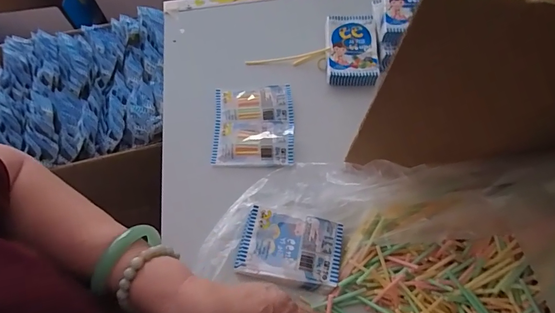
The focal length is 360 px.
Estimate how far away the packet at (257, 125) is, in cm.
47.8
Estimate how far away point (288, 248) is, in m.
0.390
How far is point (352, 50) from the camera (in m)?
0.502
